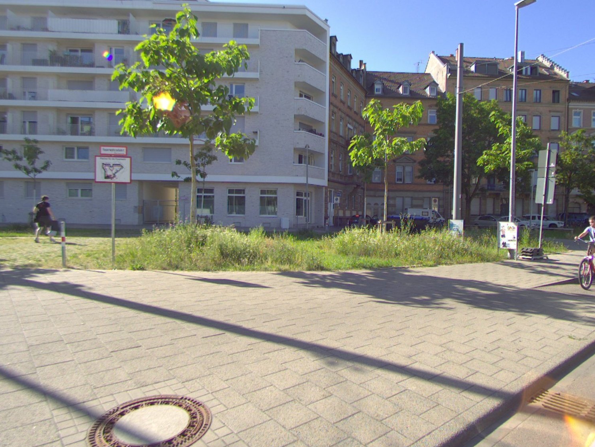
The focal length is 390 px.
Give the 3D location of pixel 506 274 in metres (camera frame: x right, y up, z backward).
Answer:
(5.20, -1.21, -9.62)

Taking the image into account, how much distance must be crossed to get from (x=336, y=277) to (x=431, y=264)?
3.72m

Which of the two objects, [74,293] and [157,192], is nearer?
[74,293]

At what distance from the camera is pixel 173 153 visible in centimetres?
3408

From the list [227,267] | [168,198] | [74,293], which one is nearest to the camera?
[74,293]

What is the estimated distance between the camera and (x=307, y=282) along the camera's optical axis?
7558 mm

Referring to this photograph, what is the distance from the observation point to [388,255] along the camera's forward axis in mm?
11610

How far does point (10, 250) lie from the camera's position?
1159 cm

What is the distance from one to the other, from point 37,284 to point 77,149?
3225 centimetres

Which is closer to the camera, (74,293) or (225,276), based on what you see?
(74,293)

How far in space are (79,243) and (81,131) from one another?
76.5ft

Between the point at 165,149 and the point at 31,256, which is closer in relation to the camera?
the point at 31,256

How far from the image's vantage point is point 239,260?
977 cm

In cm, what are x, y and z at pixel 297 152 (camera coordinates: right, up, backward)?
(-2, 613, -3535)

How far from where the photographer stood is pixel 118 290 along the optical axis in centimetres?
641

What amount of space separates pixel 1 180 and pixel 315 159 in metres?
27.6

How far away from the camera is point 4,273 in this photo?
768 cm

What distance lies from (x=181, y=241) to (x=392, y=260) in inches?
230

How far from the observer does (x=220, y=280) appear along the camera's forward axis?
24.6 ft

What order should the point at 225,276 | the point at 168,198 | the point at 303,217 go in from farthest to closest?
the point at 168,198 → the point at 303,217 → the point at 225,276

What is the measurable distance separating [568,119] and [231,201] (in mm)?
43820

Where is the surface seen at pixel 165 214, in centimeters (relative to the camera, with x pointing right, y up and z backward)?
(-1369, 94, -4162)

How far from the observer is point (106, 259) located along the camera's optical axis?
9.73 meters
